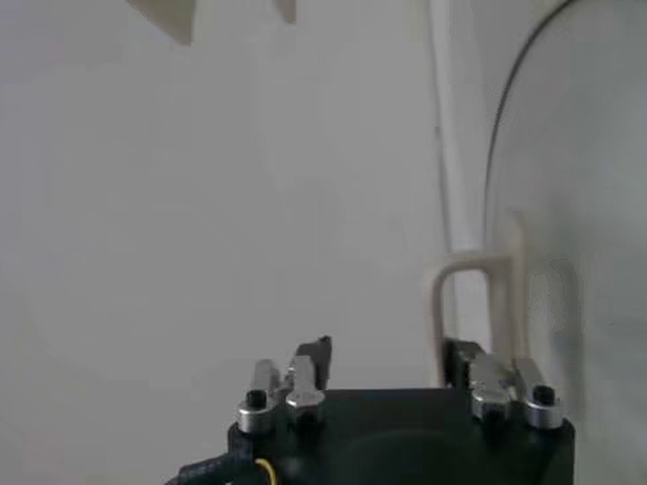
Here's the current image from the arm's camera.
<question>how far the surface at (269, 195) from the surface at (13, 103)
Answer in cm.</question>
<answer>33.5 cm</answer>
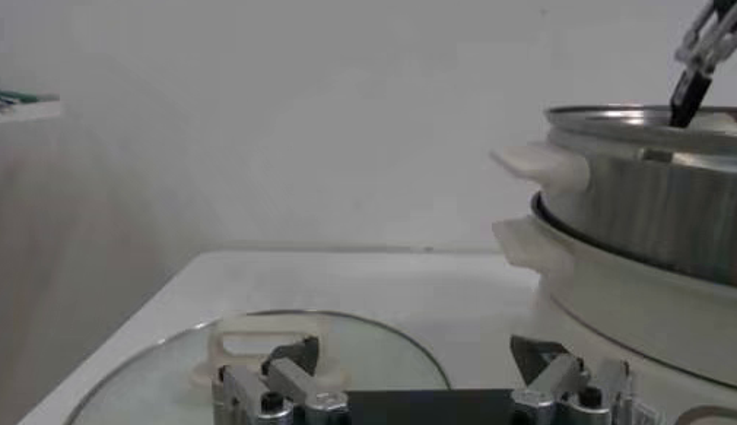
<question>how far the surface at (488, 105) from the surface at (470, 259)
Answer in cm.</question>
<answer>20.8 cm</answer>
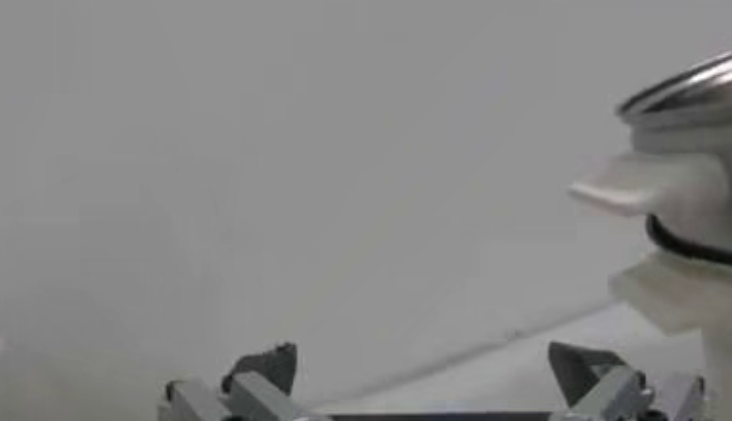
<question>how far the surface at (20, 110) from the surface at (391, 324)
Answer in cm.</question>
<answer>42.4 cm</answer>
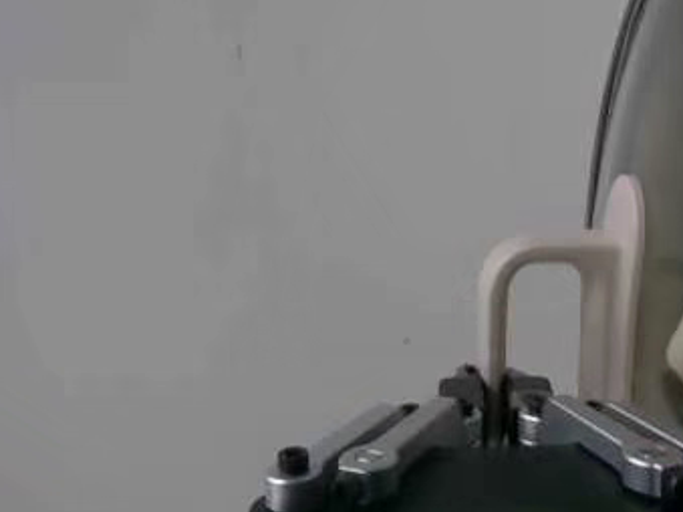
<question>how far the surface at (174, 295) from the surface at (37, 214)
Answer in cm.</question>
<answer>12.2 cm</answer>
